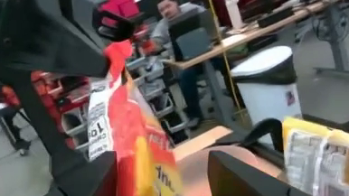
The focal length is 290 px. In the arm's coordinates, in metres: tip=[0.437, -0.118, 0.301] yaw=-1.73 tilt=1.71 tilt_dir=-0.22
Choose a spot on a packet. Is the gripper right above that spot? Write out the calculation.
Packet: pixel (146, 173)
Going straight down, the gripper lands at: (166, 173)
Error right in the picture ≈ -0.007 m
Error up in the picture ≈ -0.006 m
Picture right, in the arm's axes = (cos(yaw), sin(yaw)) = (cos(-1.73), sin(-1.73)) = (-0.159, -0.987)
Picture up, in the arm's axes = (-sin(yaw), cos(yaw)) = (0.987, -0.159)
Move = error right × picture right + error up × picture up = -0.007 × (-0.159, -0.987) + (-0.006) × (0.987, -0.159) = (-0.005, 0.008) m
New position = tip + move = (0.437, -0.118) + (-0.005, 0.008) = (0.432, -0.110) m
Distance to move = √((-0.005)² + 0.008²) = 0.009 m
Lined up (within 0.02 m)? 0.009 < 0.02, so yes
